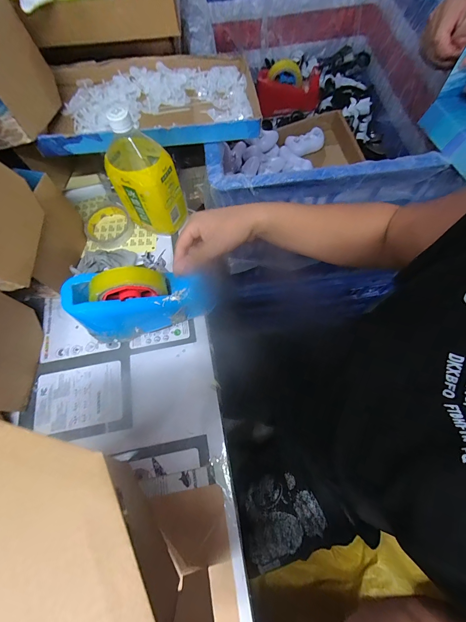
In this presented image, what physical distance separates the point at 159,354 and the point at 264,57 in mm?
1076

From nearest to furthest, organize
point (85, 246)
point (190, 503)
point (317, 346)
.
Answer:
1. point (190, 503)
2. point (85, 246)
3. point (317, 346)

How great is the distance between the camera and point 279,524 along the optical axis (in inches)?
17.57

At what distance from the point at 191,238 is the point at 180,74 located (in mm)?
388

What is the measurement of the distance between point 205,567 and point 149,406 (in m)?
0.206

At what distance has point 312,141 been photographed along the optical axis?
0.776m

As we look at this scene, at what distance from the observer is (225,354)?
2.152ft

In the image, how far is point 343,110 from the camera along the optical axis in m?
0.879

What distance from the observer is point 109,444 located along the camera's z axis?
380 mm

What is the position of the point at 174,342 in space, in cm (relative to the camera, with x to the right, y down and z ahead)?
(-9.5, 5.2, 43.2)

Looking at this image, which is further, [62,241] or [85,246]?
[85,246]

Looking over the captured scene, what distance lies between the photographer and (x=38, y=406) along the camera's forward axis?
404mm

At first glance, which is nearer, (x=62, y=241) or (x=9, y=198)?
(x=9, y=198)

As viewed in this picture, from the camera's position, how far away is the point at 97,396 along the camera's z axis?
0.405 m

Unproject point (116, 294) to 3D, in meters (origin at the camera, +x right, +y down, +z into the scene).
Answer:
(-0.159, -0.022, 0.362)

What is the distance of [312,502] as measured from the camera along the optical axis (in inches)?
18.01

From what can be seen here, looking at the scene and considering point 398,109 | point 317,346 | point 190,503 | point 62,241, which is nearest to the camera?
point 190,503

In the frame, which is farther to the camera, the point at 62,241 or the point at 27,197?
the point at 62,241

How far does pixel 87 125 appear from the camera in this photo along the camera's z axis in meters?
0.458

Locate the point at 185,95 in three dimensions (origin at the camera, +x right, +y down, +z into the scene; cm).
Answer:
(-8.9, -40.9, 50.3)

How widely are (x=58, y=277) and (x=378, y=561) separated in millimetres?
907

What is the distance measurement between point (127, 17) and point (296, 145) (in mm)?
485

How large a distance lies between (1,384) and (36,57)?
1.684 feet
